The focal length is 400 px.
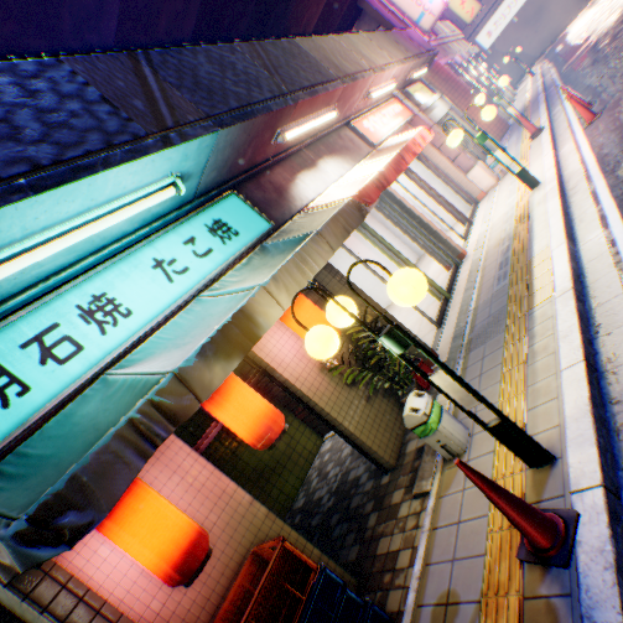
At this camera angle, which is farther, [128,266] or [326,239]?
[326,239]

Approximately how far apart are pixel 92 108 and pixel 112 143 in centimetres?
43

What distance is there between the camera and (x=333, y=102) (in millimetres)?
7423

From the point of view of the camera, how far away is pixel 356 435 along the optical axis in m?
5.17

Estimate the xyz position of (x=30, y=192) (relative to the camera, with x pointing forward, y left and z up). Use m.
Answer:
(2.67, 1.90, 0.80)

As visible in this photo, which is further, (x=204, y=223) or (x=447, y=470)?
(x=204, y=223)

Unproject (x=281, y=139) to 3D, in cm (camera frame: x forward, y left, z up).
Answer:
(597, 44, 252)

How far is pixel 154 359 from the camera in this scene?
330 centimetres

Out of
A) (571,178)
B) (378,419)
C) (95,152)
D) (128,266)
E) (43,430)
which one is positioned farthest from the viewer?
(571,178)

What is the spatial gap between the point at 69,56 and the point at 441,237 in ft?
25.1

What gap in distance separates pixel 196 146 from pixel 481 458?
4245 mm

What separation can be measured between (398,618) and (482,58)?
35454mm

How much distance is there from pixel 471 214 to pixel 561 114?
14.9 ft

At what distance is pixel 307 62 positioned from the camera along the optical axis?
699cm

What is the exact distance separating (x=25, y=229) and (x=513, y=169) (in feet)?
41.6

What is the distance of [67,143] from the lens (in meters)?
3.07

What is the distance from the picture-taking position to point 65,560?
2962mm

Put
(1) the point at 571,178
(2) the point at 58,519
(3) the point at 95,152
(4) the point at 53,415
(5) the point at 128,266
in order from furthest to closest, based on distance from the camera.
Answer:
(1) the point at 571,178, (5) the point at 128,266, (3) the point at 95,152, (4) the point at 53,415, (2) the point at 58,519

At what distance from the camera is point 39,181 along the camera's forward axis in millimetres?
2756

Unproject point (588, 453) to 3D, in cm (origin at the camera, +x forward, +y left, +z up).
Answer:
(293, -204, -106)

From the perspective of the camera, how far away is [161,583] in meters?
3.19

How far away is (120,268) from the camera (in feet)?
12.7

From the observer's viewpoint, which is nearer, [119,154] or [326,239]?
[119,154]
